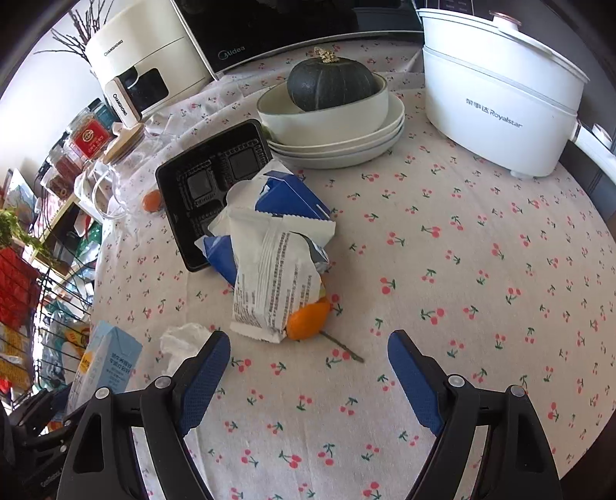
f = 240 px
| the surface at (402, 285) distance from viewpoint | 16.6 centimetres |
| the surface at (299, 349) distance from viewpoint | 16.5 centimetres |
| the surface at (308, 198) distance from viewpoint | 18.3 centimetres |
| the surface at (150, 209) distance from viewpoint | 29.9 centimetres |
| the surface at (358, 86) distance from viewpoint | 19.7 centimetres |
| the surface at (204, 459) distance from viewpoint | 12.6 centimetres |
